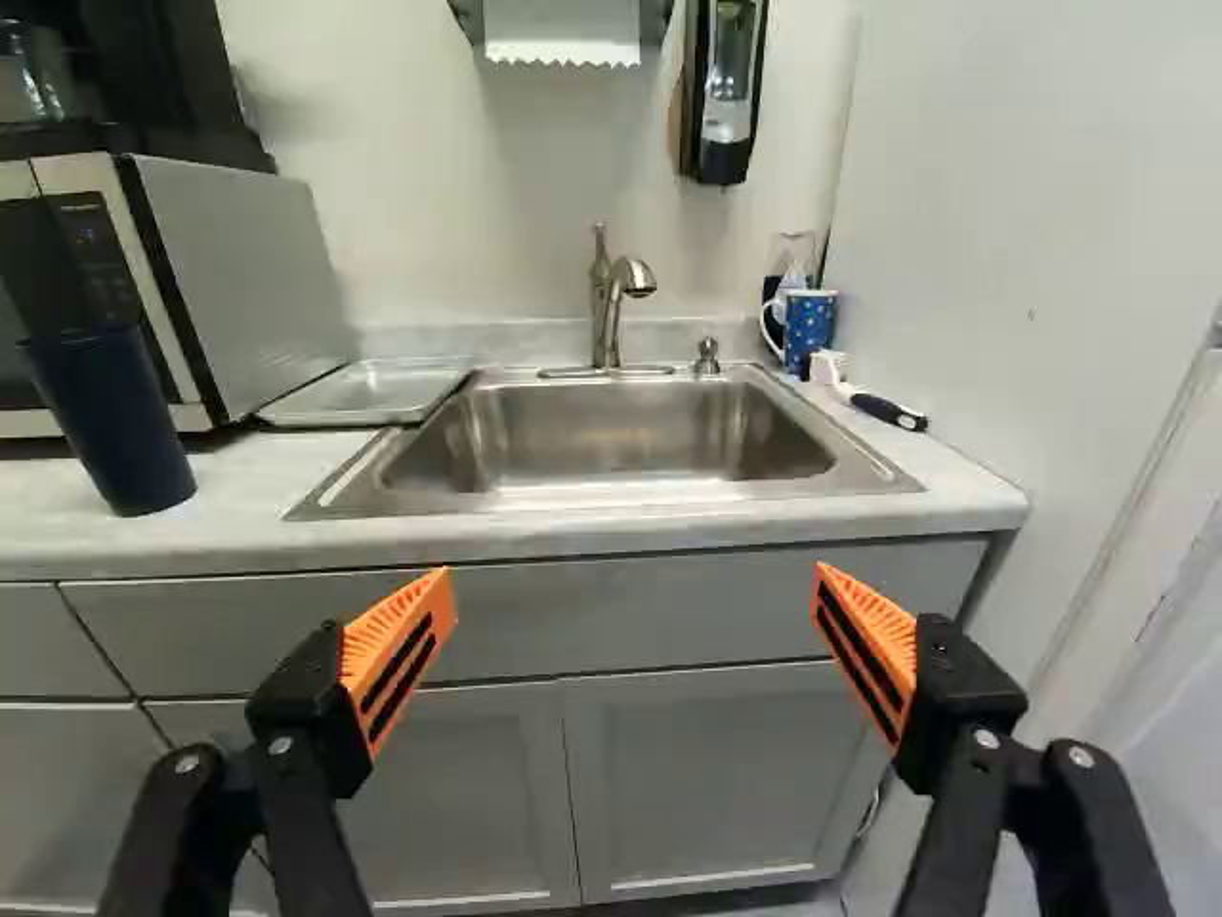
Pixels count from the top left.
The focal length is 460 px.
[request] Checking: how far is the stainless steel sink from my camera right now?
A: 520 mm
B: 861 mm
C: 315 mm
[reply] B
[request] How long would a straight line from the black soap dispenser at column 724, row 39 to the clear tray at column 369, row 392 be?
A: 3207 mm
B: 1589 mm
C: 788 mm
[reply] C
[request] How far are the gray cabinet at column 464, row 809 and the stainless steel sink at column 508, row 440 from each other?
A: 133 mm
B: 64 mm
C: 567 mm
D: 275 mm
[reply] C
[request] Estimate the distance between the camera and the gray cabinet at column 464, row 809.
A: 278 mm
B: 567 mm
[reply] B
